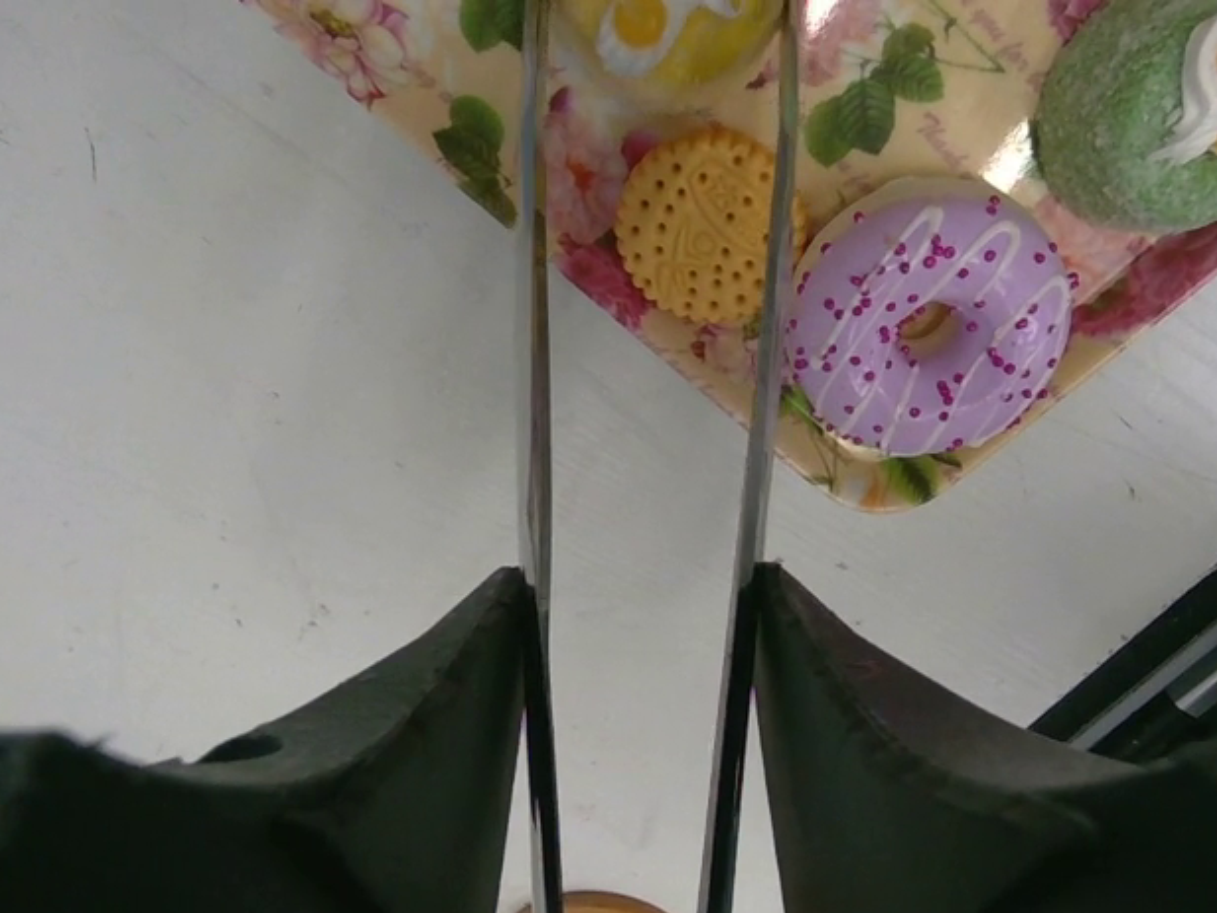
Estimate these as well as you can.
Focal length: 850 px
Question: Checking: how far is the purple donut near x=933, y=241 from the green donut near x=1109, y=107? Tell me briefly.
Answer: Close to 4.5 centimeters.

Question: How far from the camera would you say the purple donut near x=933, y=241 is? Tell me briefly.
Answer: Somewhere near 18.9 centimeters.

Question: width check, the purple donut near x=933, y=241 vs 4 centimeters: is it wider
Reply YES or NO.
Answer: YES

